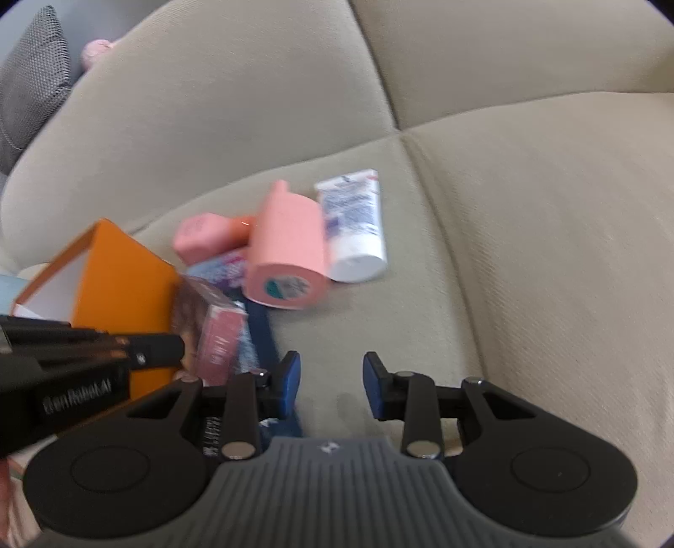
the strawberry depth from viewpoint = Not in frame
white tube position in the image = (x=354, y=224)
pixel (x=145, y=278) z distance from camera = 22.6 centimetres
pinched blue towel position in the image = No pinched blue towel in view
distance between pixel (x=139, y=503) and pixel (x=289, y=32) = 35.6 centimetres
